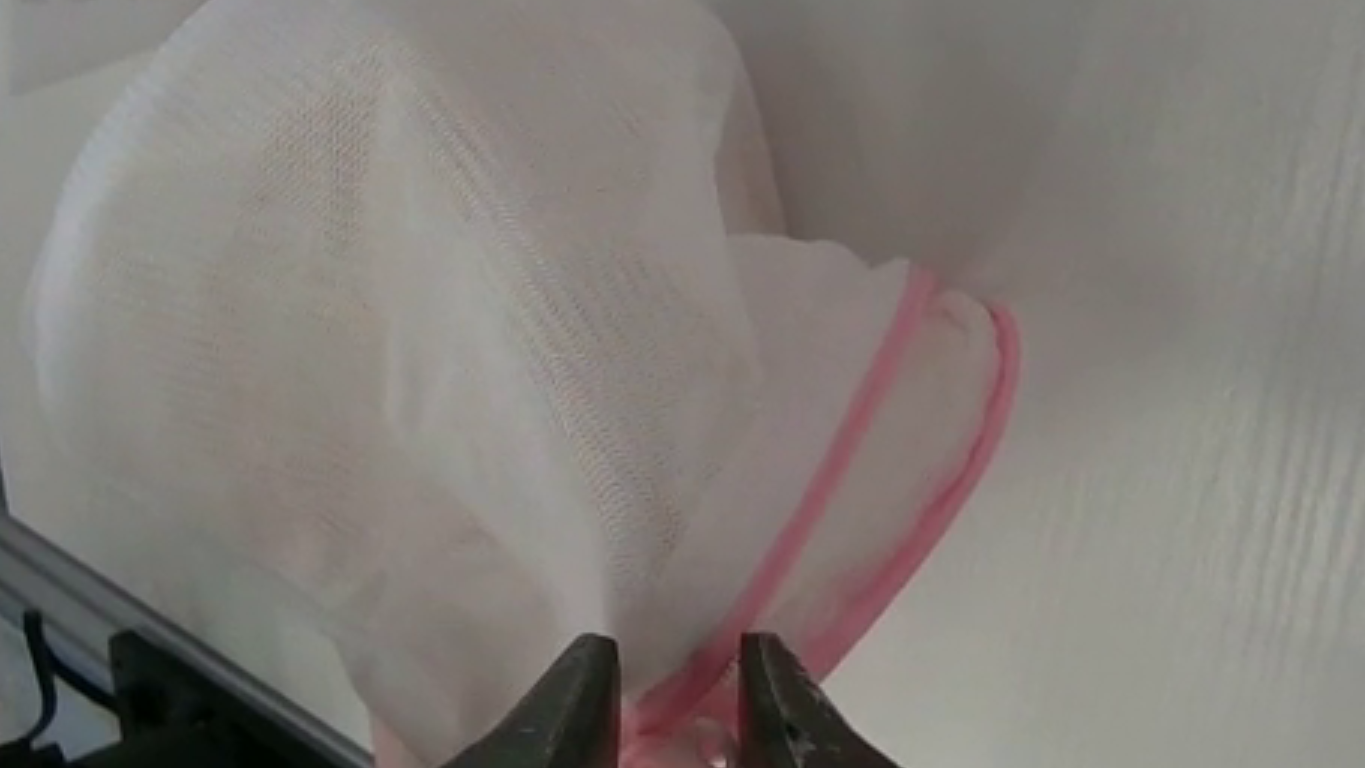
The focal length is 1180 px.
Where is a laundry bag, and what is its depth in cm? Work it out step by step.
Location: (427, 301)
Edges: (186, 22), (842, 652)
Apparent size = sqrt((842 - 186)^2 + (652 - 22)^2) = 910 px
Physical size ≈ 13.0 cm
Depth = focal length * physical size / apparent size = 1180 * 13.0 / 910 = 16.9 cm
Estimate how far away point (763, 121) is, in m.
0.268
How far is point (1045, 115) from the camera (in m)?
0.228
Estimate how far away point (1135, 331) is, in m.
0.228
